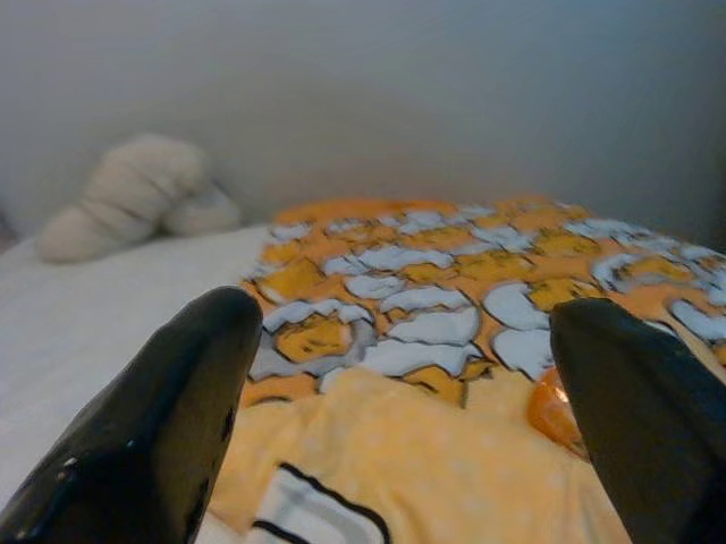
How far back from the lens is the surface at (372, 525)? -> 280 millimeters
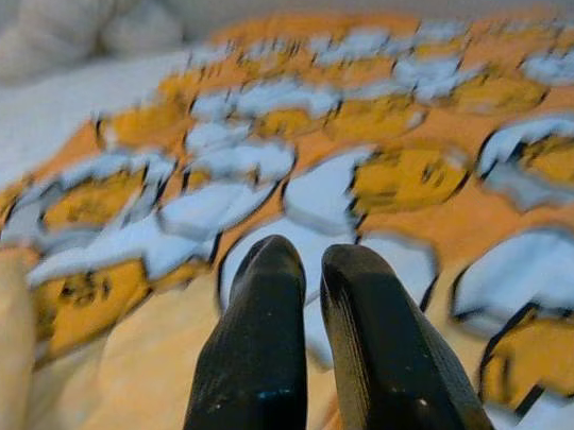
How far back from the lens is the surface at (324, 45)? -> 885 millimeters
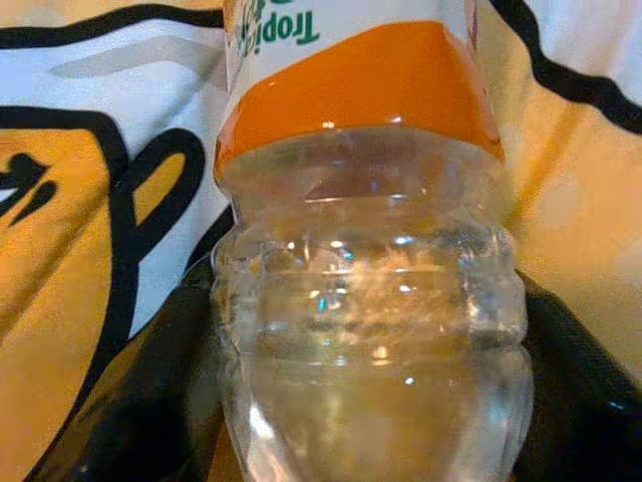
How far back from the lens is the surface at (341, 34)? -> 67 millimeters
